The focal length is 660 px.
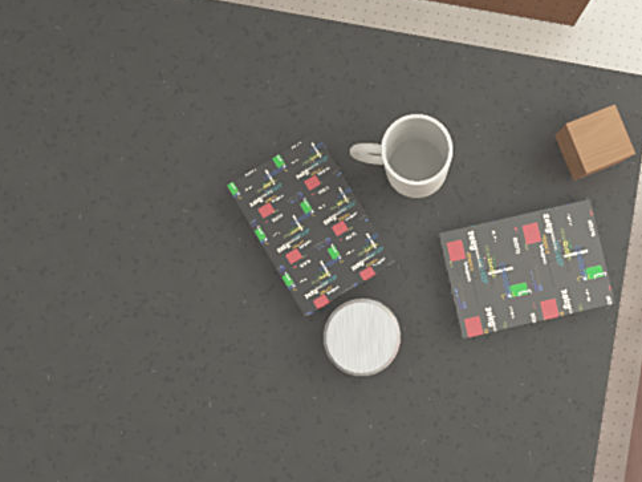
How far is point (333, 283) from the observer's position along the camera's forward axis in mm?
753

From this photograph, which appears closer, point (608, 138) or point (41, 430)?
point (608, 138)

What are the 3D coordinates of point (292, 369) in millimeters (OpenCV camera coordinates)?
(-32, 148, 780)

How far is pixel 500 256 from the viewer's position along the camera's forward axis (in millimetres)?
734

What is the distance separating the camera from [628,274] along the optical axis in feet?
4.423

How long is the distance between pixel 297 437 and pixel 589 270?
385 mm

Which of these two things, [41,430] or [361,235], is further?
[41,430]

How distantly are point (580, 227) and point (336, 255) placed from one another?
0.917ft

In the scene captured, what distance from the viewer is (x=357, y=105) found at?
0.788 m

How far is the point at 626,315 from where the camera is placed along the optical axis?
52.90 inches

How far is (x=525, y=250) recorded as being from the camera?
2.396ft

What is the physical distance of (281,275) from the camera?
2.499 ft

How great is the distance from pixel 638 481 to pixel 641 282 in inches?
16.06

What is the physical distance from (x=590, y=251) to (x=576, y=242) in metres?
0.020

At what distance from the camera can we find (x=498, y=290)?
28.82 inches

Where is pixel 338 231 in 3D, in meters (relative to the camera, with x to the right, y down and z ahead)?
(0.021, -0.010, 0.756)

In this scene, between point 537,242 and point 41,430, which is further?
point 41,430
